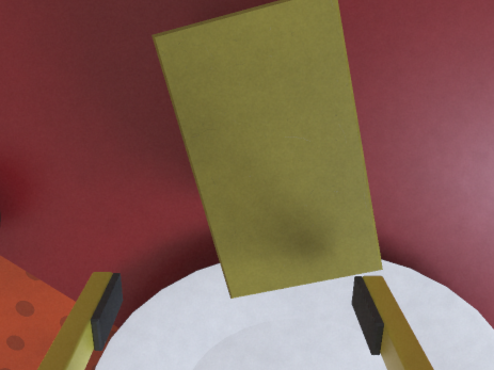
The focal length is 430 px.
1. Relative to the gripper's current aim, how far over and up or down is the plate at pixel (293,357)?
Roughly 3.1 cm to the right and 10.2 cm down.
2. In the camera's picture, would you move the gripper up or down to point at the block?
Move the hand up.
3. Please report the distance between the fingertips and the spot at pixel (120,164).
I'd put it at 10.7 cm.
